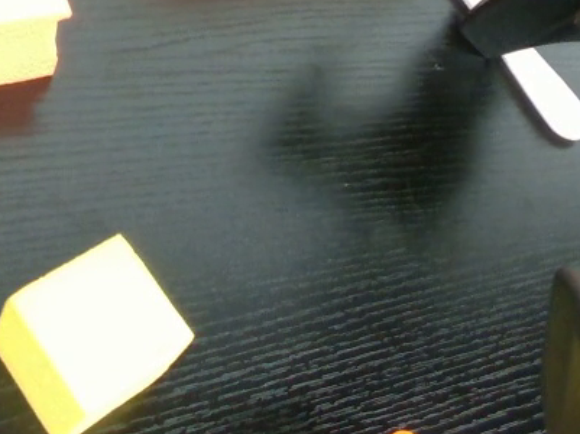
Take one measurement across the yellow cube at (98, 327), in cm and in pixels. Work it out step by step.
Physical span ≈ 4.8 cm
Edge pixels: (17, 384), (158, 286)
Apparent span = √((158 - 17)² + (384 - 286)²) = 172 px
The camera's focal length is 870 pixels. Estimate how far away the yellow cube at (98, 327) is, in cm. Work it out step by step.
Distance = focal length × physical span / apparent span = 870 × 4.8 / 172 = 24.3 cm
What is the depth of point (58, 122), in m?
0.307
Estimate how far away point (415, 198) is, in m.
0.346
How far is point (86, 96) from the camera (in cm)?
31.7
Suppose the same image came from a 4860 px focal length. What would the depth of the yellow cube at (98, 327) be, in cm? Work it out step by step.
Distance = focal length × physical span / apparent span = 4860 × 4.8 / 172 = 135.6 cm
